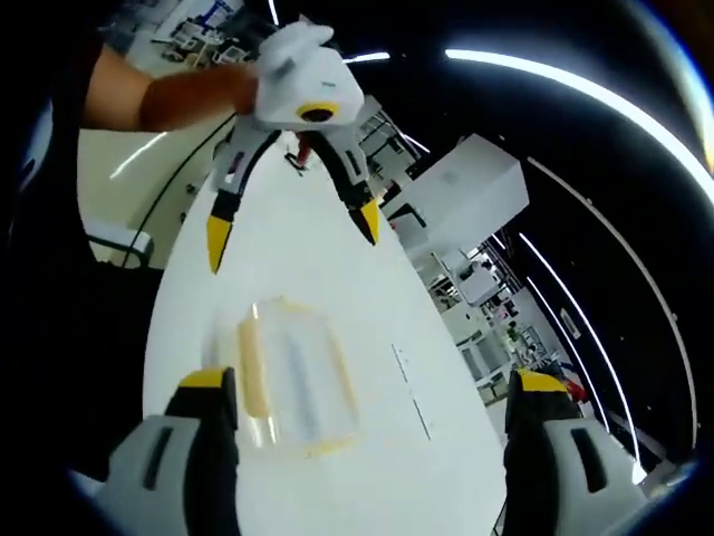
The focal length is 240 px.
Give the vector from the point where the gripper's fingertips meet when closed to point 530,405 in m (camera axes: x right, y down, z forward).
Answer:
(0.051, -0.003, -0.063)

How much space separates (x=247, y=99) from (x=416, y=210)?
3305 mm

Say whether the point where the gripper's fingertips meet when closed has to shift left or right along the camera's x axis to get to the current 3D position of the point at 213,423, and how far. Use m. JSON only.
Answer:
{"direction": "left", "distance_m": 0.061}

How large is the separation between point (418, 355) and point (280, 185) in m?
0.71

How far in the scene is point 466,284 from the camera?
2576 millimetres

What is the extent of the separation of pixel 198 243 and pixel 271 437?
32.0 cm

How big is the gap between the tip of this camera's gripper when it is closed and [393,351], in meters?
0.51

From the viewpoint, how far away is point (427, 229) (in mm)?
3051

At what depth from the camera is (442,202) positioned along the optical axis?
3.06 meters

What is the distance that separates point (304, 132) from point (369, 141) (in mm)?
6632

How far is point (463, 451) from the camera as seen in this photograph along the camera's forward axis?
1.677ft

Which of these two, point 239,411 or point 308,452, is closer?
point 239,411

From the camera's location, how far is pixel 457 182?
3.02 metres

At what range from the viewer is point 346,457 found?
0.924ft

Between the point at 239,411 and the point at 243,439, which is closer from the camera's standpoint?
the point at 243,439

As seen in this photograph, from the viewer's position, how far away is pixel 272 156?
0.81 m

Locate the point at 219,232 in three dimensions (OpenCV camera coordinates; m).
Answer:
(-0.116, -0.030, 0.153)

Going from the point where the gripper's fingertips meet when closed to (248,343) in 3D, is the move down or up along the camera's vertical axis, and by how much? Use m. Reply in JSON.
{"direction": "down", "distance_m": 0.024}

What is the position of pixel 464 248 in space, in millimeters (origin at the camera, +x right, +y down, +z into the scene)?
(1465, -349, 3410)

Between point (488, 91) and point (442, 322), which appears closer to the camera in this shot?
point (442, 322)

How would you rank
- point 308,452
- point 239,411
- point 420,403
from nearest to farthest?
point 239,411, point 308,452, point 420,403

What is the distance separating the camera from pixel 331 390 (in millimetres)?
365

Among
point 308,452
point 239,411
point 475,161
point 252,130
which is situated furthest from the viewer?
point 475,161

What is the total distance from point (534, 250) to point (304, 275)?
5223 mm

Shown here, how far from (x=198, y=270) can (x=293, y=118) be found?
0.29 meters

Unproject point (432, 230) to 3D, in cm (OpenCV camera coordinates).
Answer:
(83.2, -53.6, 300.9)

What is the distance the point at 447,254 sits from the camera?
2950mm
